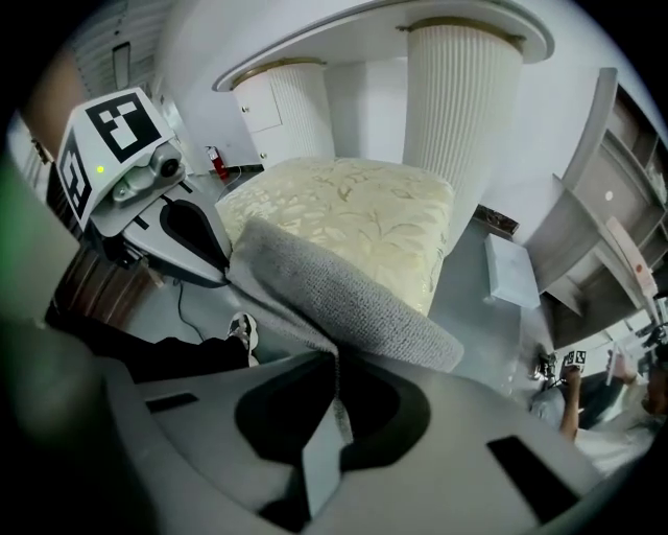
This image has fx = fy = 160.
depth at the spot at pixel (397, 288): 10.3 cm
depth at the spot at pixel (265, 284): 12.3 cm
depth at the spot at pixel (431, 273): 10.6 cm
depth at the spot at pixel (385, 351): 9.3 cm
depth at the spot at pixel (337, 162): 22.1 cm
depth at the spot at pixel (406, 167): 19.1 cm
